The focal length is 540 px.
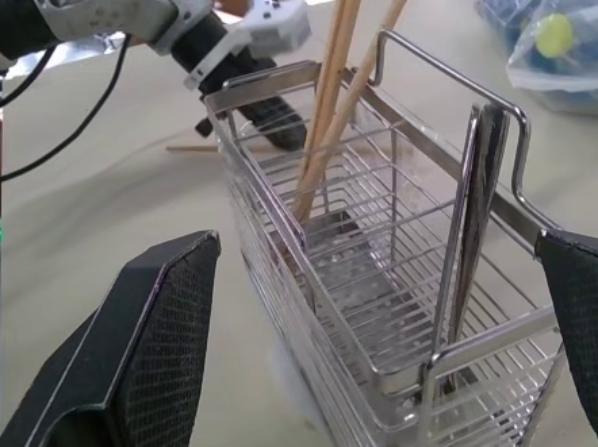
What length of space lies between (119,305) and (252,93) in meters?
0.229

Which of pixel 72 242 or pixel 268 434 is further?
pixel 72 242

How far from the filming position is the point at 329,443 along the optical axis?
0.938 ft

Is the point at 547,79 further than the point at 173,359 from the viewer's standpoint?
Yes

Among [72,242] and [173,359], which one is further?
[72,242]

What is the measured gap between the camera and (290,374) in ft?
1.057

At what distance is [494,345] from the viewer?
15.4 cm

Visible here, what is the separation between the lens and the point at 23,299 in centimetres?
39.2

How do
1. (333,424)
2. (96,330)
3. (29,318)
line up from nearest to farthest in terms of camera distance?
(96,330)
(333,424)
(29,318)

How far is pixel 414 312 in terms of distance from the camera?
1.082 ft

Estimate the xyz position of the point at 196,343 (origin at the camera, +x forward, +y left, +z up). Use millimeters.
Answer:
(84, 16, -19)

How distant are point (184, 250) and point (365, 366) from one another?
0.091 metres

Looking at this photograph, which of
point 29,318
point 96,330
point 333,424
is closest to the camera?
point 96,330

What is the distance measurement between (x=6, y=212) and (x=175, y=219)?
6.42 inches

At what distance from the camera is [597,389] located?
8.0 centimetres

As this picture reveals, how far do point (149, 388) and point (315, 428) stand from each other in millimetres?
249

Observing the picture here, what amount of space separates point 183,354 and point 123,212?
403 mm

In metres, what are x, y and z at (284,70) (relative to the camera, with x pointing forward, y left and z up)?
(0.289, 0.008, 0.083)

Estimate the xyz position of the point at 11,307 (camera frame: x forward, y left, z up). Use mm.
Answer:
(388, 210, -61)

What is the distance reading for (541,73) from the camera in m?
0.459

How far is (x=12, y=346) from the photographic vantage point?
1.179ft

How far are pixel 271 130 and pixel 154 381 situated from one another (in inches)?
14.38

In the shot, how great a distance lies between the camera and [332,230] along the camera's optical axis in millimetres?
374
